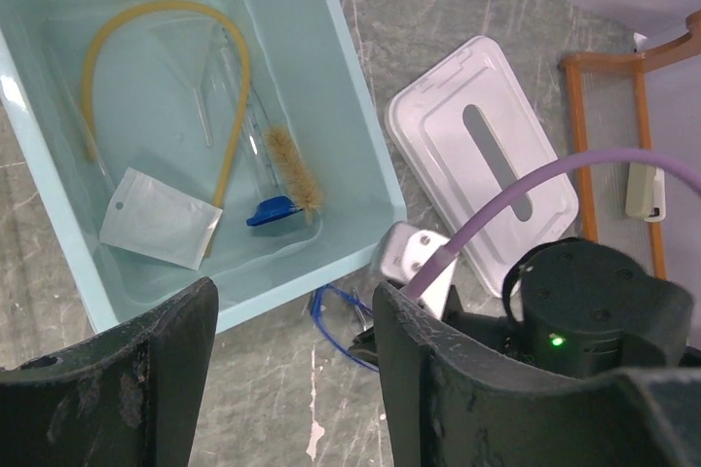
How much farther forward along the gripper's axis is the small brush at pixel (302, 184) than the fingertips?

About 183 mm

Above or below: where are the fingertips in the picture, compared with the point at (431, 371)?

Above

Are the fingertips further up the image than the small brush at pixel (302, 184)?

No

